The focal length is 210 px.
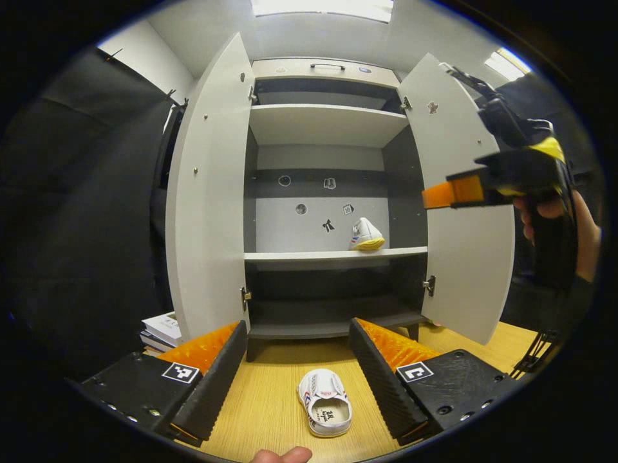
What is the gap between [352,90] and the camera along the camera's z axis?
53.4 centimetres

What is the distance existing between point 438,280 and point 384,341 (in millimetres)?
377

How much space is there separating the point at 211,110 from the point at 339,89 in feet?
1.71

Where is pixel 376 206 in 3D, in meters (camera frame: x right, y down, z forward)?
(0.246, -0.103, 0.718)

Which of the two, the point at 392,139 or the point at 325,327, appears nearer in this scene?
the point at 325,327

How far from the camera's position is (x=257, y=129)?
22.39 inches

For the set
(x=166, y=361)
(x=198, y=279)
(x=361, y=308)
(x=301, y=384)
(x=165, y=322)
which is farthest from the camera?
(x=361, y=308)

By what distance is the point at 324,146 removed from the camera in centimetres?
70.1

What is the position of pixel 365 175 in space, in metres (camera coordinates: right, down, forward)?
(0.209, -0.233, 0.715)

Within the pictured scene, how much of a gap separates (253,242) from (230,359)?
538 mm

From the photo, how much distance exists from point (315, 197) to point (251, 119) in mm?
362

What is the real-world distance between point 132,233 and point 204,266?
0.73 metres

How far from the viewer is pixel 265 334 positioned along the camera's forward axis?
0.39m

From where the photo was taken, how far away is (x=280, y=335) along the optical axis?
1.284ft

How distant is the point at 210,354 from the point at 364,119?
661 mm

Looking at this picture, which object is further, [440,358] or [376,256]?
[376,256]

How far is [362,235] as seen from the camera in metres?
0.41

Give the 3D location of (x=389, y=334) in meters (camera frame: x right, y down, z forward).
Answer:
(0.053, 0.076, 0.111)

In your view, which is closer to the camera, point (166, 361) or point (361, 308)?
point (166, 361)

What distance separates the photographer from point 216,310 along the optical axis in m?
0.26

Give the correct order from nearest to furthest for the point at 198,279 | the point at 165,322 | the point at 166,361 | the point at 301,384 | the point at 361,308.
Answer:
the point at 166,361 → the point at 198,279 → the point at 301,384 → the point at 165,322 → the point at 361,308

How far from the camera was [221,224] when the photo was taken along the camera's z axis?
315 millimetres

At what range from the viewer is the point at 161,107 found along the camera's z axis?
2.311 feet
